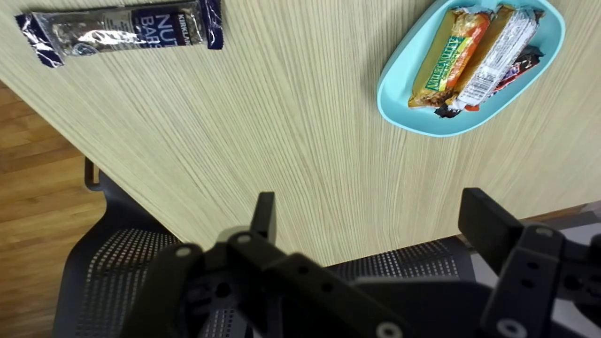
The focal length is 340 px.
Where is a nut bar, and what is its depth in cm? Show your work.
Pixel: (122, 27)
Endpoints: (27, 40), (222, 26)
Apparent size = sqrt((222 - 27)^2 + (40 - 26)^2) = 196 px
Physical size ≈ 16.4 cm
Distance = focal length * physical size / apparent size = 340 * 16.4 / 196 = 28.4 cm
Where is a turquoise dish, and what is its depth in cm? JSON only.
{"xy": [398, 98], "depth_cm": 43.2}
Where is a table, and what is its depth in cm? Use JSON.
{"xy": [300, 118], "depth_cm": 43.5}
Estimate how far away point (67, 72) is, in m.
0.335
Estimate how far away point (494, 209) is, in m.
0.133
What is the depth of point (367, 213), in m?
0.654
